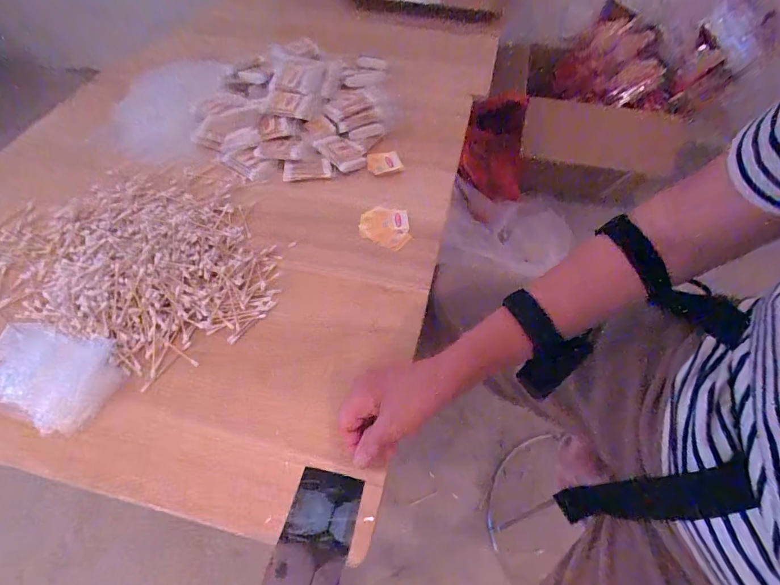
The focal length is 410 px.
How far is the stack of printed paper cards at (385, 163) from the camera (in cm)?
64.8
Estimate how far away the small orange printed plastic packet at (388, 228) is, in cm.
58.3
